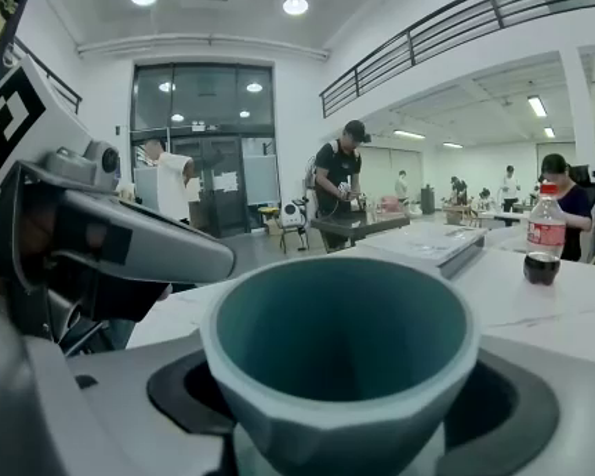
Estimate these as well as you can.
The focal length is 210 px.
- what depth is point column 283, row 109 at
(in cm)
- 499.8 centimeters
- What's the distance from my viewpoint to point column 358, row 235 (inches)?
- 51.4 inches
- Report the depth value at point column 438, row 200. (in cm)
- 533.4 centimeters
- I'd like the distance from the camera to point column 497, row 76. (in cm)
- 150.1 centimeters
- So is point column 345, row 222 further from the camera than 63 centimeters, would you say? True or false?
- true
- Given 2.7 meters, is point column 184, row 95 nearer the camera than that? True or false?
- false
